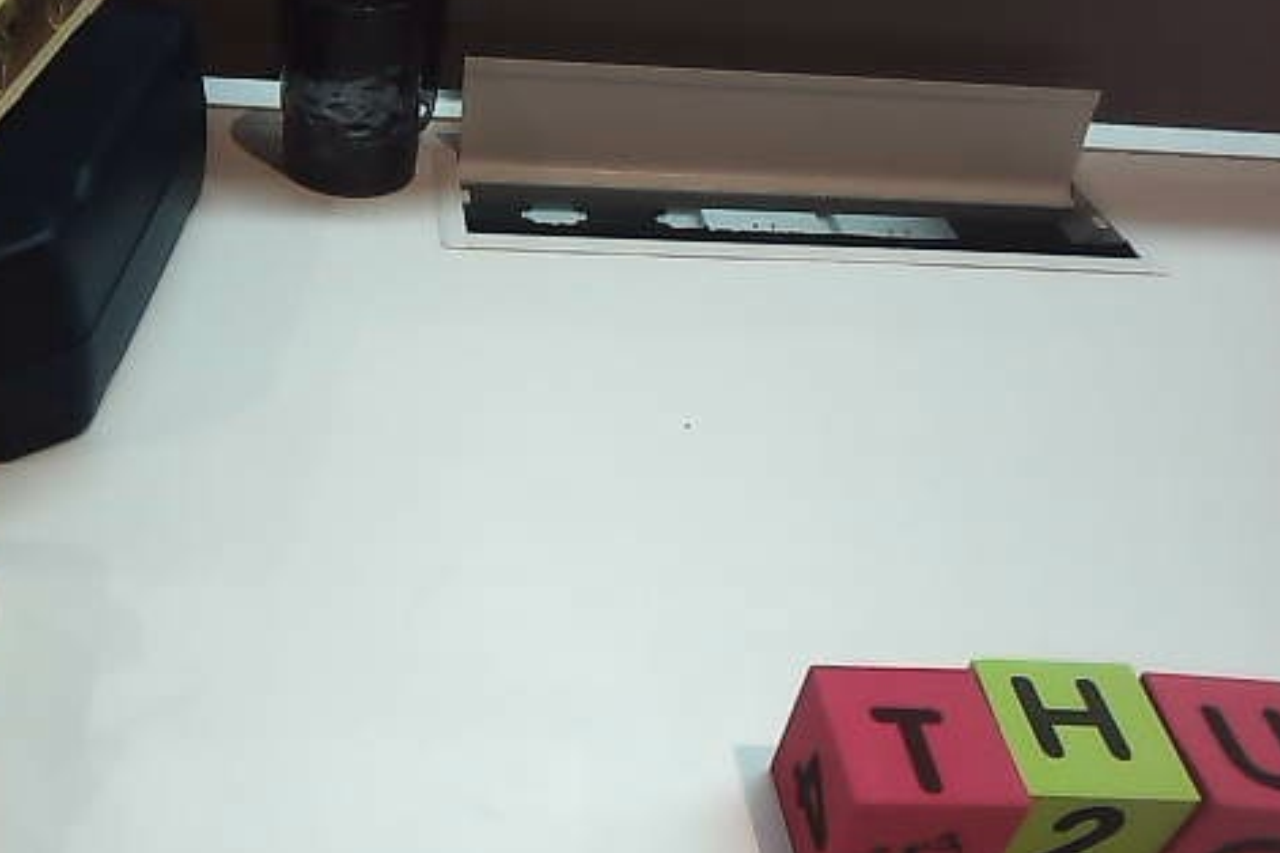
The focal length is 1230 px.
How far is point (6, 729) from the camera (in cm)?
39.4
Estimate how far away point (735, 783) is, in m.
0.399
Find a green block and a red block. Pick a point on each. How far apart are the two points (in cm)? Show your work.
Green block: at (1107, 781), depth ≈ 34.7 cm
Red block: at (903, 794), depth ≈ 33.7 cm
Offset in the image plane ≈ 6.0 cm
Depth offset = 34.7 − 33.7 = 1.0 cm
Total distance = √(offset in the image plane² + depth offset²) = √(6.0² + 1.0²) = 6.1 cm
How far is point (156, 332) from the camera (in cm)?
56.5
